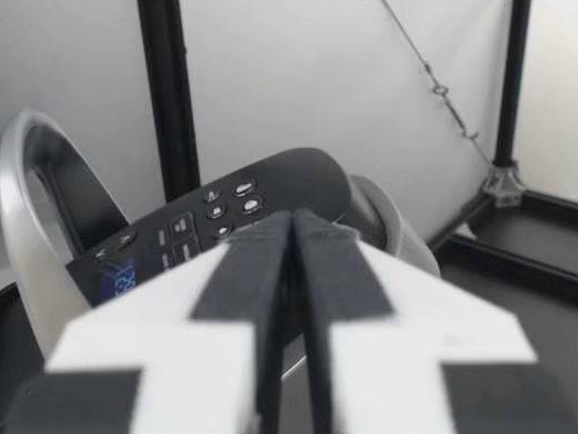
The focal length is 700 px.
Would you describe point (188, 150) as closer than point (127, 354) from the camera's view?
No

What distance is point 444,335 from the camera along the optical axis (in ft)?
0.218

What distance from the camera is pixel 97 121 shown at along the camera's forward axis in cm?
43.4

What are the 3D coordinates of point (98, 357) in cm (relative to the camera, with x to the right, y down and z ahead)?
(-1.7, 1.3, 6.3)

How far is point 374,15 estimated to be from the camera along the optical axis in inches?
23.93

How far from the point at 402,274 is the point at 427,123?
2.198 feet

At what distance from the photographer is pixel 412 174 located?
0.741 meters

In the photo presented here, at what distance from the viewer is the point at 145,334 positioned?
0.067m

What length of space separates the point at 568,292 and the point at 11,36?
60.7 centimetres

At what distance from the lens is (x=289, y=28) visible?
1.743 ft

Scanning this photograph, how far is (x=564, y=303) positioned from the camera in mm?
733

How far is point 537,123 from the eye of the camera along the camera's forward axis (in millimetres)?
894

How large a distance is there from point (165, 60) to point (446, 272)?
1.496ft

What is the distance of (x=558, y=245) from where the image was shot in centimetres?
80.1

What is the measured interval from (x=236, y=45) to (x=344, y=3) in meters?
0.124

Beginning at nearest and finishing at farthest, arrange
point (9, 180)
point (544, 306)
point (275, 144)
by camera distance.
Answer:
1. point (9, 180)
2. point (275, 144)
3. point (544, 306)

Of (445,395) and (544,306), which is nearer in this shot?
(445,395)

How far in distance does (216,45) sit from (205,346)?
438mm

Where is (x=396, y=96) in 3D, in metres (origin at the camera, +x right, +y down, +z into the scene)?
(0.104, -0.117, 0.674)

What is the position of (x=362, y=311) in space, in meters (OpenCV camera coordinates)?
(0.008, 0.010, 0.073)

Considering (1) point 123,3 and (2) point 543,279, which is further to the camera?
(2) point 543,279

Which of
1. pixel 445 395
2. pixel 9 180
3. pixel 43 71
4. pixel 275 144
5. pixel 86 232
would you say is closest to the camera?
pixel 445 395

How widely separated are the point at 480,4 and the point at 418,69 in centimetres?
12.1
